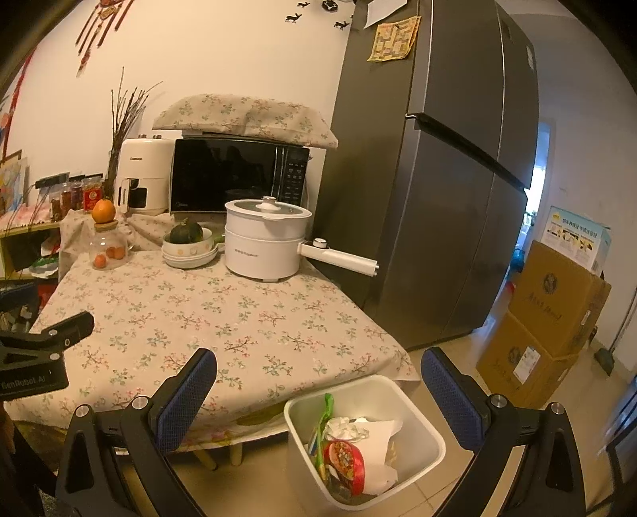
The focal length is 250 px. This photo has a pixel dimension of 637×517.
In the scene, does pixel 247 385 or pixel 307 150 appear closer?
pixel 247 385

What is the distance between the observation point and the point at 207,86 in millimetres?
734

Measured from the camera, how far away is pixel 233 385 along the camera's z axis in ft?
1.028

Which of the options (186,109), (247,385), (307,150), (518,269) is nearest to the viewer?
(247,385)

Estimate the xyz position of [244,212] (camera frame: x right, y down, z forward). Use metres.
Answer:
(-0.174, -0.155, 0.536)

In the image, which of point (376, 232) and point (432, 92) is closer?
point (432, 92)

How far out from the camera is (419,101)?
1.600 ft

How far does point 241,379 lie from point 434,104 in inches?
30.23

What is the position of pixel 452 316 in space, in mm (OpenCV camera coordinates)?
(566, 159, 936)

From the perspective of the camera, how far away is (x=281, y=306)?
21.16 inches

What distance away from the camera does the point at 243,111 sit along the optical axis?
59.3 cm

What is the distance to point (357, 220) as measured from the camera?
821 millimetres

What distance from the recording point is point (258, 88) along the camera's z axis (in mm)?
818

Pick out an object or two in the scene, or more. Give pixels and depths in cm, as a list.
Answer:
- white trash bin [422,417]: 36.2 cm
- tall fridge [429,179]: 58.5 cm
- red wrapper [344,461]: 31.8 cm
- green wrapper [323,417]: 35.7 cm

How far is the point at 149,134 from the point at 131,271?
684 mm

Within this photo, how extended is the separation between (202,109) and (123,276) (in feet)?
1.740

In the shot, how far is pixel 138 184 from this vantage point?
2.079 ft

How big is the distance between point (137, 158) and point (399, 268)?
0.946 m
